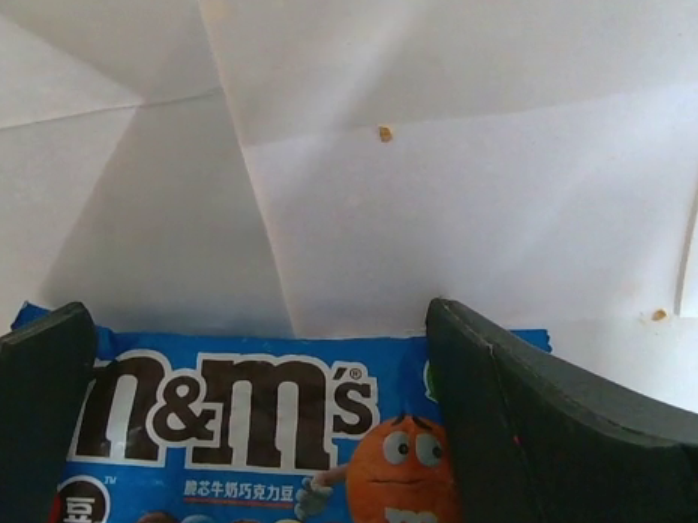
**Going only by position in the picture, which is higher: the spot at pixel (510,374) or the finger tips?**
The finger tips

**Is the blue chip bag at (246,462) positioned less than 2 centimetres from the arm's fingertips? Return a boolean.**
False

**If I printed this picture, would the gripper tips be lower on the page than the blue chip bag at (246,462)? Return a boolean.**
False

